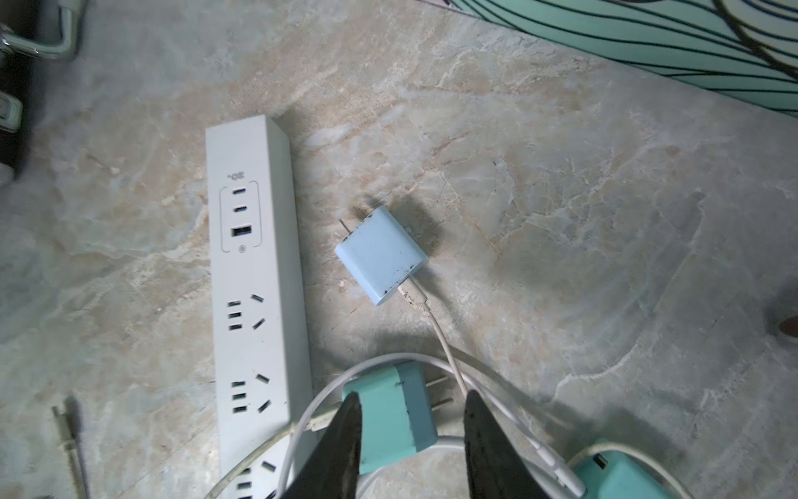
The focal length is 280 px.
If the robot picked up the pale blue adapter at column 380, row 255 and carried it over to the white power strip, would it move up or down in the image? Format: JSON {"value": "down"}
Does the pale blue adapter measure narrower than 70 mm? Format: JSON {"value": true}
